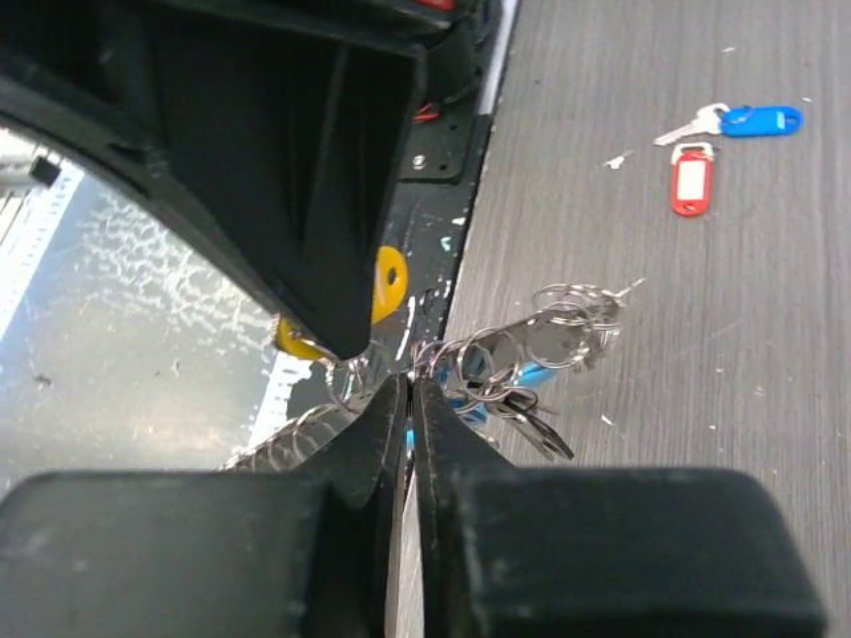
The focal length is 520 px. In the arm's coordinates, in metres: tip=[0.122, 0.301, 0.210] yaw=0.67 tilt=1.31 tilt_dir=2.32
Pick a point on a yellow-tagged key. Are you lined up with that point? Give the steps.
Yellow-tagged key: at (391, 269)
Spot straight below the gripper: (502, 480)
Error right in the picture ≈ -0.005 m
Error up in the picture ≈ 0.037 m
Picture right, in the arm's axes = (cos(yaw), sin(yaw)) = (cos(0.67), sin(0.67)) = (0.784, 0.621)
Picture up, in the arm's axes = (-sin(yaw), cos(yaw)) = (-0.621, 0.784)
Move = error right × picture right + error up × picture up = -0.005 × (0.784, 0.621) + 0.037 × (-0.621, 0.784) = (-0.027, 0.026) m
New position = tip + move = (0.122, 0.301) + (-0.027, 0.026) = (0.095, 0.327) m
Length of the move = √((-0.027)² + 0.026²) = 0.037 m
Lined up (within 0.02 m)? 0.037 ≥ 0.02, so no
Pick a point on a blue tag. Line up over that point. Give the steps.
Blue tag: at (746, 120)
Spot straight below the gripper: (502, 480)
Error right in the picture ≈ 0.185 m
Error up in the picture ≈ 0.231 m
Picture right, in the arm's axes = (cos(yaw), sin(yaw)) = (cos(0.67), sin(0.67)) = (0.784, 0.621)
Picture up, in the arm's axes = (-sin(yaw), cos(yaw)) = (-0.621, 0.784)
Move = error right × picture right + error up × picture up = 0.185 × (0.784, 0.621) + 0.231 × (-0.621, 0.784) = (0.002, 0.296) m
New position = tip + move = (0.122, 0.301) + (0.002, 0.296) = (0.124, 0.597) m
Length of the move = √(0.002² + 0.296²) = 0.296 m
Lined up to begin with (within 0.02 m)? 0.296 ≥ 0.02, so no
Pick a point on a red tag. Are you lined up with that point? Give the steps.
Red tag: at (693, 158)
Spot straight below the gripper: (502, 480)
Error right in the picture ≈ 0.147 m
Error up in the picture ≈ 0.206 m
Picture right, in the arm's axes = (cos(yaw), sin(yaw)) = (cos(0.67), sin(0.67)) = (0.784, 0.621)
Picture up, in the arm's axes = (-sin(yaw), cos(yaw)) = (-0.621, 0.784)
Move = error right × picture right + error up × picture up = 0.147 × (0.784, 0.621) + 0.206 × (-0.621, 0.784) = (-0.013, 0.253) m
New position = tip + move = (0.122, 0.301) + (-0.013, 0.253) = (0.109, 0.554) m
Length of the move = √((-0.013)² + 0.253²) = 0.253 m
Lined up (within 0.02 m)? 0.253 ≥ 0.02, so no
